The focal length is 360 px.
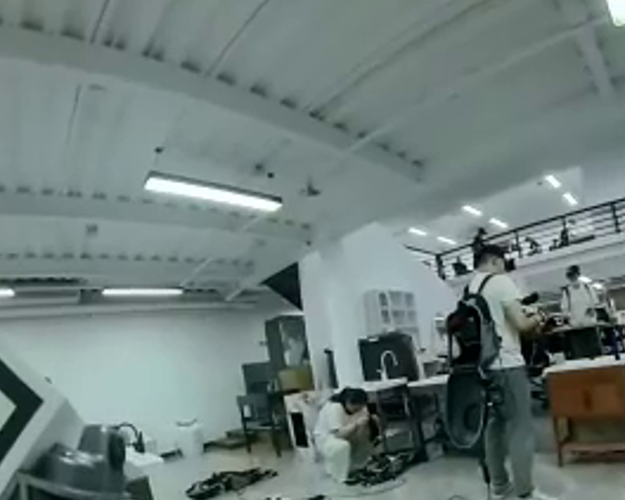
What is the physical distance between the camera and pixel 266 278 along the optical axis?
5791 mm

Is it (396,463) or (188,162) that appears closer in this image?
(396,463)

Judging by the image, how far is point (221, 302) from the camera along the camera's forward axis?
257.71 inches

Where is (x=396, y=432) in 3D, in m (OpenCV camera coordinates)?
(0.780, 1.908, 3.428)

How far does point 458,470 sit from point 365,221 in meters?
2.751

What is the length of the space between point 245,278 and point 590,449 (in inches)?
205.74

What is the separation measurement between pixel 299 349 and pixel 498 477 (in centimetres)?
421.2

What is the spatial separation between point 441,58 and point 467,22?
0.314 meters

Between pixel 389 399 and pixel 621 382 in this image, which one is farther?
pixel 389 399

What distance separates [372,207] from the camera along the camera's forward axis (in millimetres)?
3969

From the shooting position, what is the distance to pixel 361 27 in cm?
201.4

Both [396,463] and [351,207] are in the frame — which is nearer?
[396,463]

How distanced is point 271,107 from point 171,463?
16.716 feet

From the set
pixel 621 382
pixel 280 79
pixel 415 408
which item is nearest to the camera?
pixel 621 382

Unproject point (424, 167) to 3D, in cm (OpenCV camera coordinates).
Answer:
(101.3, -82.4, 341.2)

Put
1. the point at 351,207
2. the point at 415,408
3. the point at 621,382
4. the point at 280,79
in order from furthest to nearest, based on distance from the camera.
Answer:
the point at 351,207 → the point at 415,408 → the point at 280,79 → the point at 621,382

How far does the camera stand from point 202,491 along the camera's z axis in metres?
3.075

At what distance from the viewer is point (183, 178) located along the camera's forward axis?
295.9 centimetres

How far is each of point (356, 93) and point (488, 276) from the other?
5.158 feet

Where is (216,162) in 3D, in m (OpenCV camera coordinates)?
(-0.819, -0.738, 3.325)

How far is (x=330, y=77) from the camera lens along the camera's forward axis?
7.907ft

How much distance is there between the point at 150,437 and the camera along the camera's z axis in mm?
5588

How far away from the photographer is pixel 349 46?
2.161m
